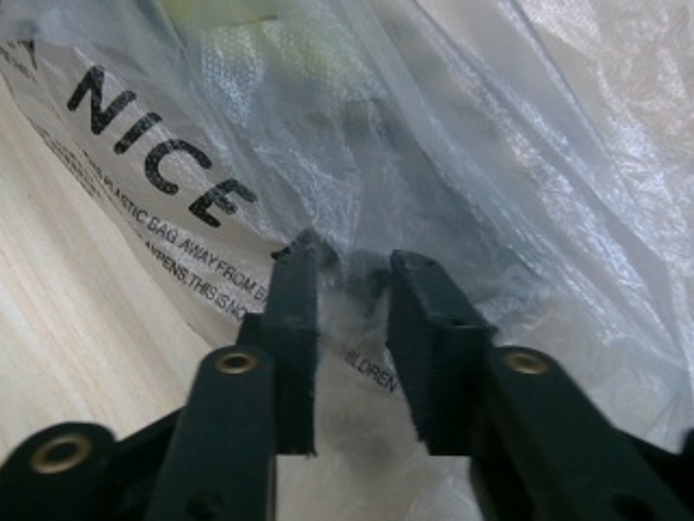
### what's the real distance pixel (3, 187) to the word NICE at (155, 131)
[millimetres] Answer in a sentence.
Between pixel (3, 187) and the word NICE at (155, 131), the distance is 101 mm.

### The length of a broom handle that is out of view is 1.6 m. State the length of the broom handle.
The broom handle is 1.6 m long.

### Which sits further from the lens, pixel (5, 296) or the word NICE at (155, 131)? Answer in a sentence.
Of the word NICE at (155, 131) and pixel (5, 296), the camera is farther from pixel (5, 296).

### Pixel (211, 200) vs pixel (450, 335): how much deeper into the scene is the first? [millimetres] Answer in a sentence.
With pixel (450, 335) set to zero depth, pixel (211, 200) sits at 30 mm.

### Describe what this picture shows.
A two-jawed gripper is reaching over clear plastic packaging with printed lettering, lying on a pale wood-grain surface.

### How much further from the lens than pixel (204, 413) is pixel (3, 187)? [millimetres] Answer in a sentence.
Relative to the camera, pixel (3, 187) is deeper than pixel (204, 413) by 105 mm.

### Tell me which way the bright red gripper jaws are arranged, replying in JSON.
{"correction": "The gripper jaws are black, not bright red.", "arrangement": "one on the left and one on the right, with a gap between them"}

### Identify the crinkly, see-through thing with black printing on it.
It is clear plastic packaging with a printed warning.

